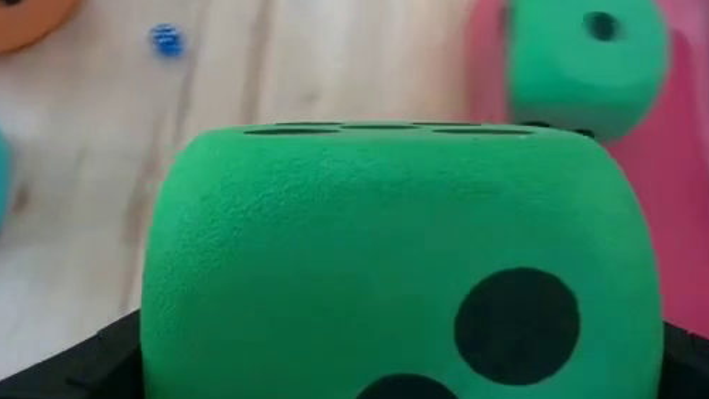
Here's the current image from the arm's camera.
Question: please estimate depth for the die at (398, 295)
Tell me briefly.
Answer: Seen from the camera, the die at (398, 295) lies at a depth of 0.06 m.

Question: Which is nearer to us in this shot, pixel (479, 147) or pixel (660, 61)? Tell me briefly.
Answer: Measured from the camera, the closer of pixel (479, 147) and pixel (660, 61) is pixel (479, 147).

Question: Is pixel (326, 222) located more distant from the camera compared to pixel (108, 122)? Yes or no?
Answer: No.

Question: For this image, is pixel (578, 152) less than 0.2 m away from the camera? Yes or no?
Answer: Yes.

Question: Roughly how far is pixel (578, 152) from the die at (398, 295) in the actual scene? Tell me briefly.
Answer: distance from pixel (578, 152) to the die at (398, 295) is roughly 0.03 m

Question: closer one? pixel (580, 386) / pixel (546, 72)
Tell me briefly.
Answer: For pixel (580, 386) versus pixel (546, 72), closer to the camera is pixel (580, 386).

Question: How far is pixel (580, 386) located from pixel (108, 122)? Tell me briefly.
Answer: A string stretched from pixel (580, 386) to pixel (108, 122) would measure 0.29 m.

